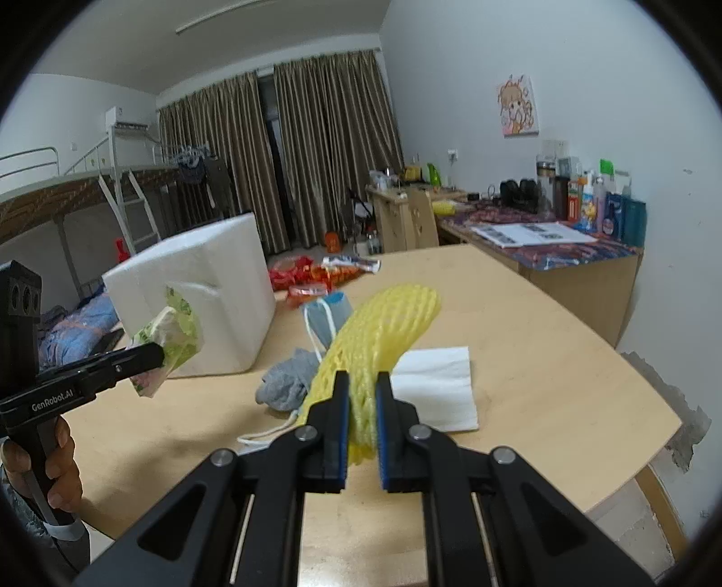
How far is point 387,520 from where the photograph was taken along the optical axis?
140mm

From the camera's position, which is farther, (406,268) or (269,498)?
(406,268)

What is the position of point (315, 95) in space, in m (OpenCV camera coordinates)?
(-0.599, -2.753, 2.784)

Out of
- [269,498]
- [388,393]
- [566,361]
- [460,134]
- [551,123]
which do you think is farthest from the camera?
[460,134]

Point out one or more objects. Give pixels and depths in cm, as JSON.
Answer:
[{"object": "wooden table", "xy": [541, 361], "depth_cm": 24.3}, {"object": "grey sock", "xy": [289, 379], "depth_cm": 25.3}]

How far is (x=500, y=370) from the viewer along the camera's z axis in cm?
24.7

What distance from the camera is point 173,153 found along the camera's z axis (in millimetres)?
2804

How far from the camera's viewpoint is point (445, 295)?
0.404 metres

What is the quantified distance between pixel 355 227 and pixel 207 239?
3.106 meters

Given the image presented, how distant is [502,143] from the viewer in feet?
3.747

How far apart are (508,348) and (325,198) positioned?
138.99 inches

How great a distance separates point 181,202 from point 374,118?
9.690 feet

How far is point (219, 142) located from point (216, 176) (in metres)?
0.612

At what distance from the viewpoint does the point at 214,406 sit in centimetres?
25.3

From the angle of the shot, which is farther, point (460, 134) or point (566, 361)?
point (460, 134)

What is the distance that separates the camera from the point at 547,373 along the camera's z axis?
227 mm

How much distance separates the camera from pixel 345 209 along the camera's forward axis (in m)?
3.317

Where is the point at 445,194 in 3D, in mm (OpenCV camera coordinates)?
(527, -714, 1584)
